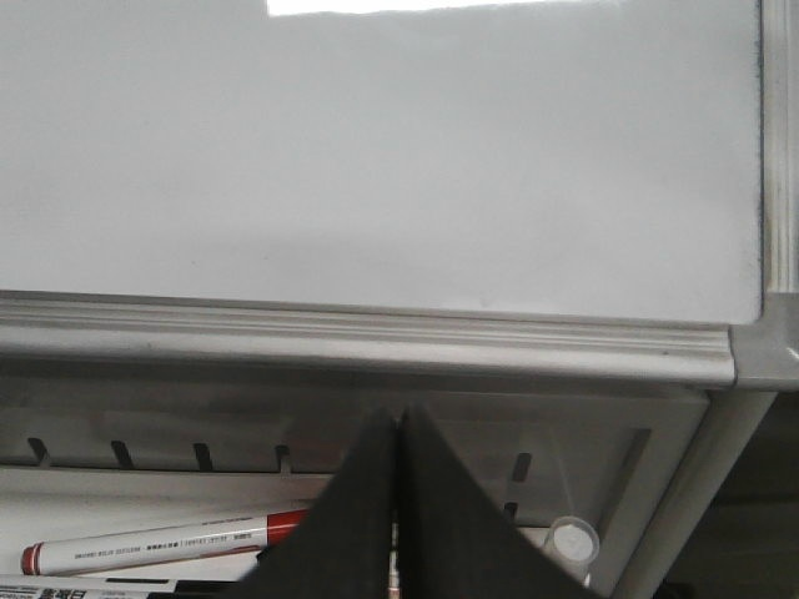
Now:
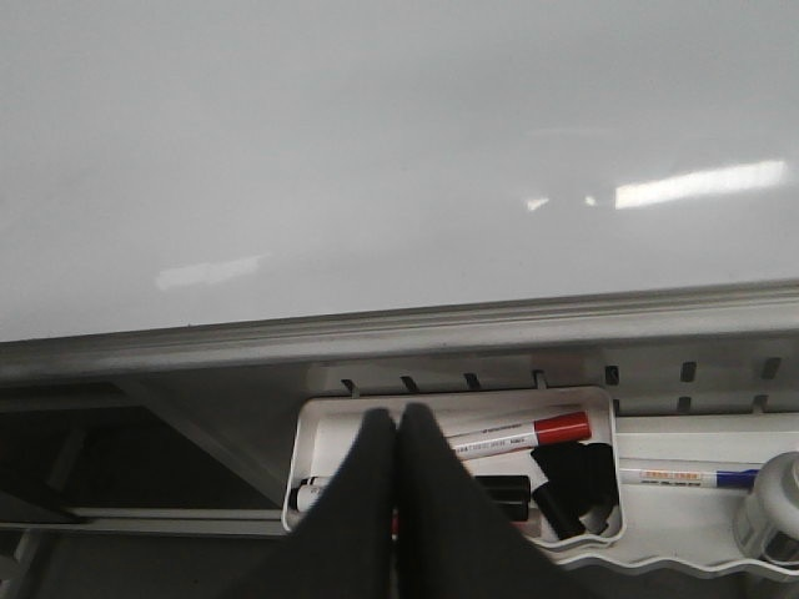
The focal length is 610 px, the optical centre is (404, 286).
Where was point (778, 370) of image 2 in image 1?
[528, 470]
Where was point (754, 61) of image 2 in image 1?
[523, 97]
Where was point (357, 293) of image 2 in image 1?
[45, 264]
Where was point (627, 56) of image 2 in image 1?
[408, 64]
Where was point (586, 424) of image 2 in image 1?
hidden
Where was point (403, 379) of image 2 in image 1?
[114, 446]
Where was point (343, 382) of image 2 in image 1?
[31, 443]
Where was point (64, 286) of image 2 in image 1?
out of view
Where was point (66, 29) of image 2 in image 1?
out of view
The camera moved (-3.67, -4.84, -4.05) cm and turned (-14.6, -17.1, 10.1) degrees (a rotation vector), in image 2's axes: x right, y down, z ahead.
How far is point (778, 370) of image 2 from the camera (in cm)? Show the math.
Match in image 1: (528, 470)
Lens distortion: small
Without the rotation = (528, 470) rotated by (14.6, 17.1, -10.1) degrees = (747, 278)
Disparity in y = 278 - 370 = -92 px
Pixels from centre = 278 - 286 = -8 px
Depth = (focal length * move down - pixels from centre * move ahead) / disparity = (610 * (-4.84) - (-8) * (-4.05)) / (-92) = (-2952.4 - 32.4) / (-92) = -2984.8 / (-92) = 32.4 cm
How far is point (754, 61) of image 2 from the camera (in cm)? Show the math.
Match in image 1: (523, 97)
Lens distortion: small
Without the rotation = (523, 97) rotated by (14.6, 17.1, -10.1) degrees = (700, -170)
Disparity in y = -170 - 61 = -231 px
Pixels from centre = -170 - 286 = -456 px
Depth = (focal length * move down - pixels from centre * move ahead) / disparity = (610 * (-4.84) - (-456) * (-4.05)) / (-231) = (-2952.4 - 1846.8) / (-231) = -4799.2 / (-231) = 20.8 cm
